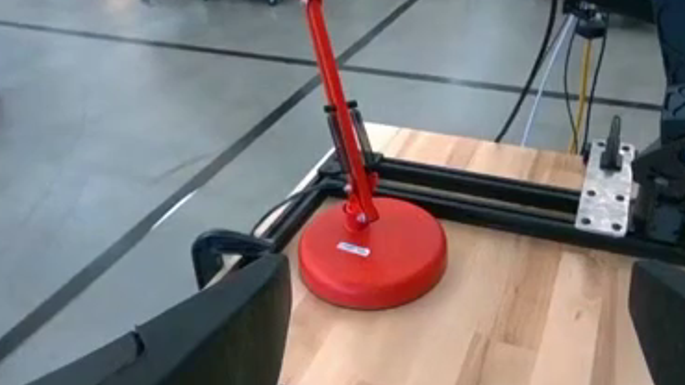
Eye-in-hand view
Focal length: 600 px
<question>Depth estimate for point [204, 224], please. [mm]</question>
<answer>2105 millimetres</answer>
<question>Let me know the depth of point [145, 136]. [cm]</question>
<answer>265.4 centimetres</answer>
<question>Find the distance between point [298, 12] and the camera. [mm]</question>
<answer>3854 millimetres</answer>
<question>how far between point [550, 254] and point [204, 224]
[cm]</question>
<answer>166.1 centimetres</answer>
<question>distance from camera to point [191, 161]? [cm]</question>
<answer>245.3 centimetres</answer>
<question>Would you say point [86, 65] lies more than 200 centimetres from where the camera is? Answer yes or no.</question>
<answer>yes</answer>
